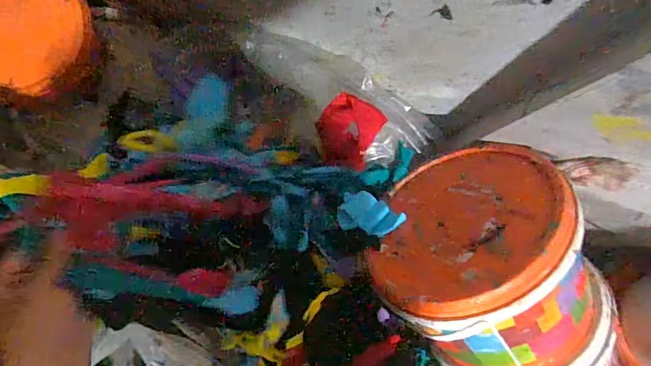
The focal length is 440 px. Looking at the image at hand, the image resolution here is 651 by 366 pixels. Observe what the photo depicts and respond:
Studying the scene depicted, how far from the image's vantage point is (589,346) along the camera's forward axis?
471 millimetres

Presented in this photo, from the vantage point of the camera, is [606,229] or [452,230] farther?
[606,229]

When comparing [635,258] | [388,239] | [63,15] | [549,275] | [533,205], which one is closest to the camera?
[549,275]

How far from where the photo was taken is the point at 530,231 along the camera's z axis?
401 millimetres

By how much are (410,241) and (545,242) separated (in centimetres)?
13.8

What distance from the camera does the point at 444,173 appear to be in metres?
0.519

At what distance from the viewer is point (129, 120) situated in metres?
0.705

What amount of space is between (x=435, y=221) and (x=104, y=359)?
2.009ft

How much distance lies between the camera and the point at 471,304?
1.289 ft

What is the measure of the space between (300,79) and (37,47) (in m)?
0.396

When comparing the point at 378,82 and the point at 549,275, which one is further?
the point at 378,82

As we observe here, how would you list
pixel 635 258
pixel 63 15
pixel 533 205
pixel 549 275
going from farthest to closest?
1. pixel 63 15
2. pixel 635 258
3. pixel 533 205
4. pixel 549 275

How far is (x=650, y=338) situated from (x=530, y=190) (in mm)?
331

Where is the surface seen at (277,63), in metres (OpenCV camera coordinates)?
(-0.068, -0.168, 0.618)

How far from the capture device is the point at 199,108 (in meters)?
0.575

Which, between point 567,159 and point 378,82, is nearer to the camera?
point 567,159

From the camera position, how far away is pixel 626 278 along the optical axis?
588 mm

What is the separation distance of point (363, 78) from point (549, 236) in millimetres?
312

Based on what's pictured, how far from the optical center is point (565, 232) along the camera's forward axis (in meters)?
0.382

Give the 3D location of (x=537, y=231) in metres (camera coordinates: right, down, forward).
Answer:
(0.191, 0.044, 0.396)

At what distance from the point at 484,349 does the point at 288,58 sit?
0.437m

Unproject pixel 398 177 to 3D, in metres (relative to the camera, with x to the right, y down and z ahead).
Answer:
(0.092, -0.007, 0.552)

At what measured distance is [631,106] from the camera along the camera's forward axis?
0.326 meters
